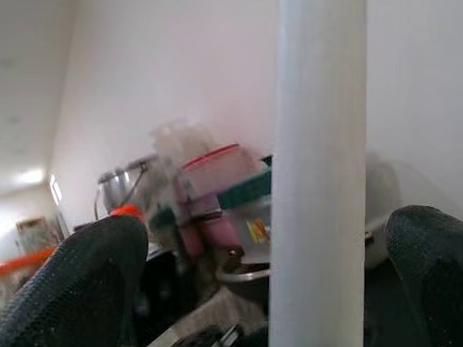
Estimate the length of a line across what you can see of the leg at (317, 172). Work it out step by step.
Physical size ≈ 2.2 cm
Endpoints: (272, 172), (365, 173)
Size in the image = √((365 − 272)² + (173 − 172)²) = 93 px
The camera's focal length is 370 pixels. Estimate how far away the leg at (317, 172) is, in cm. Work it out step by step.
Distance = focal length × physical size ÷ size in the image = 370 × 2.2 ÷ 93 = 8.8 cm
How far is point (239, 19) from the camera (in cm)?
81.4
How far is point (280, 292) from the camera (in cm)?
8.7
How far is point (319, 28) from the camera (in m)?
0.084
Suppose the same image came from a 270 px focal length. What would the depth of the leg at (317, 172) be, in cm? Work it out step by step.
Distance = focal length × physical size ÷ size in the image = 270 × 2.2 ÷ 93 = 6.4 cm
